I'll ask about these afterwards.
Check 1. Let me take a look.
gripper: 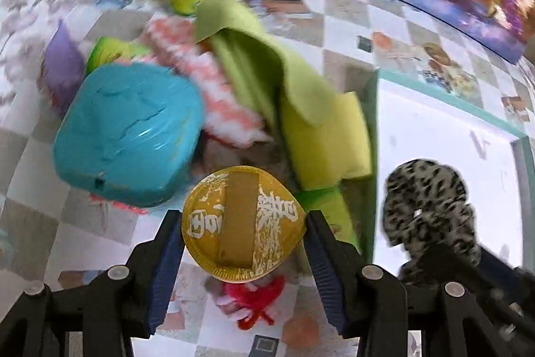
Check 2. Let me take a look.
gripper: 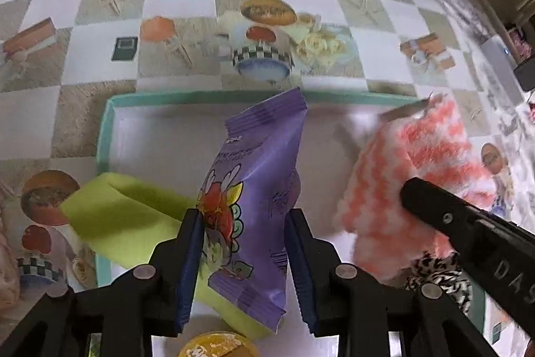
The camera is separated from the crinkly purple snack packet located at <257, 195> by 0.109 m.
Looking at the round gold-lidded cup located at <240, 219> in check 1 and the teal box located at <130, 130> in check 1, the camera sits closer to the round gold-lidded cup.
